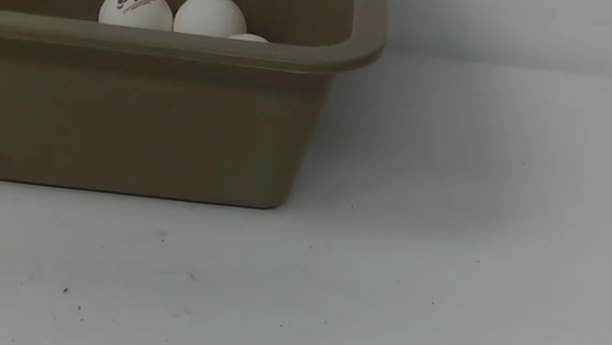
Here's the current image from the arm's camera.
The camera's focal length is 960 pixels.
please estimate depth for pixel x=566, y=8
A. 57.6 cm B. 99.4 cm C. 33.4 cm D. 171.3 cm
A
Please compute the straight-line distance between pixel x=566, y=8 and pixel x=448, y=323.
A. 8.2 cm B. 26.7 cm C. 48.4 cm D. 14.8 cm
B
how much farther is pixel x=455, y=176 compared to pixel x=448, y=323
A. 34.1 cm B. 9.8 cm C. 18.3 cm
B
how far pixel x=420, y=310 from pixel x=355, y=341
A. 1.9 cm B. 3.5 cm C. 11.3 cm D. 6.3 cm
B
